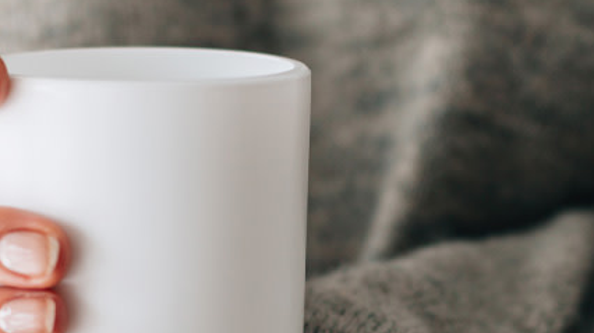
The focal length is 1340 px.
Compute the depth of the mug rim in camera coordinates. Measure in metres. Just the number.
Answer:
0.361
What's your best estimate of how long the mug rim is? Measure in metres. Just the number.
Answer:
0.080
